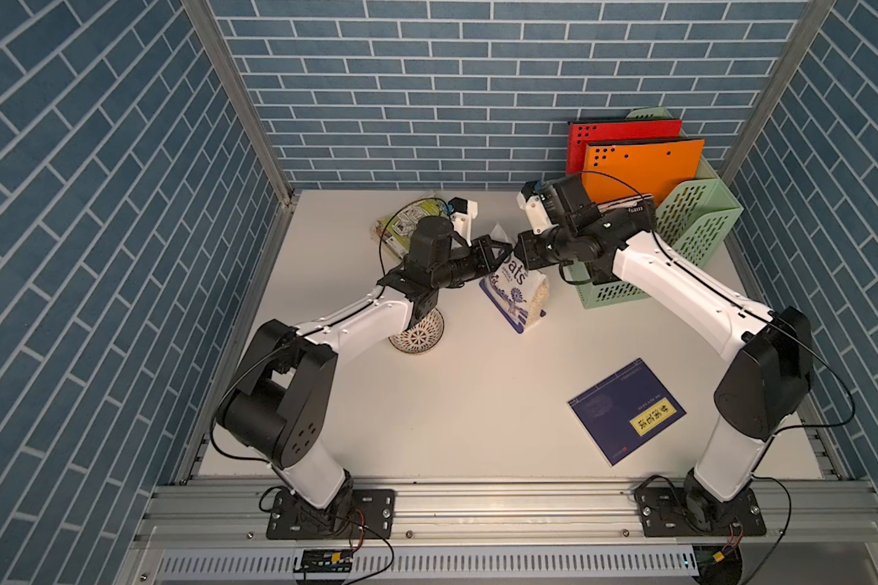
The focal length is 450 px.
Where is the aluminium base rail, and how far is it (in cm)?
(430, 516), 76.2 cm
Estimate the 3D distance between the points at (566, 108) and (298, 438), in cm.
87.1
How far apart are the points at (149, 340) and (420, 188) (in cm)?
69.8
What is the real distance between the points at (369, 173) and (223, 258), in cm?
41.2
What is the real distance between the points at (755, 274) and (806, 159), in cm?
31.5
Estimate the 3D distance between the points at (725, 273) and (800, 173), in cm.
27.7
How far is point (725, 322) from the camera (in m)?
0.489
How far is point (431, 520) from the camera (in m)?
0.757
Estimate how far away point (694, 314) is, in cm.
52.2
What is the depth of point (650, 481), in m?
0.761
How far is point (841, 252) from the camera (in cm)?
84.8
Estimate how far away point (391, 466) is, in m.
0.788
